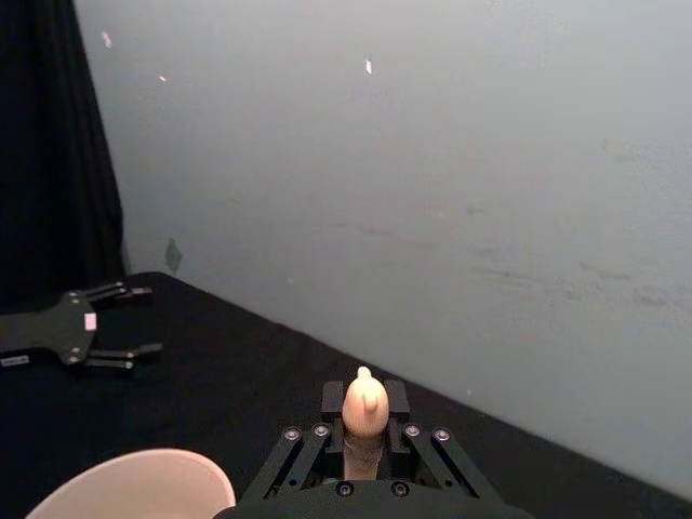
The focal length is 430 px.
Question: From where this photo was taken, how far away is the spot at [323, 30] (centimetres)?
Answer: Somewhere near 48 centimetres.

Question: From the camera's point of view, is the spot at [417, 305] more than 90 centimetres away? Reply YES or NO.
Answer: NO

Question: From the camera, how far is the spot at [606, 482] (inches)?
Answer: Close to 14 inches.

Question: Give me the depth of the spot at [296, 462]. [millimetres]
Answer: 120 millimetres or so.

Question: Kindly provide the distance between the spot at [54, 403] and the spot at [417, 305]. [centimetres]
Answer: Around 43 centimetres, point to point.

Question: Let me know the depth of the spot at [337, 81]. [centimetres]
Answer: The camera is 48 centimetres from the spot at [337, 81].

